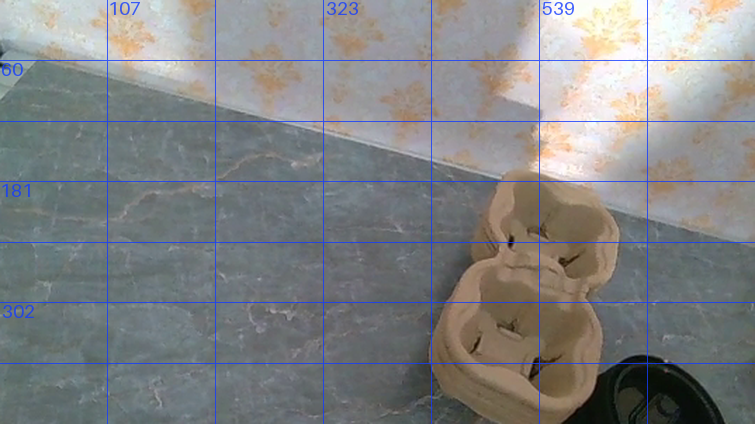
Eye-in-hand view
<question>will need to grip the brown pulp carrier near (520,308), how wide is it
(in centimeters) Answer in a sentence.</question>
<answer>That'd be about 10.4 cm.</answer>
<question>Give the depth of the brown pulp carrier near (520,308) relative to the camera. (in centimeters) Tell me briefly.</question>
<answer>Approximately 40.6 cm.</answer>
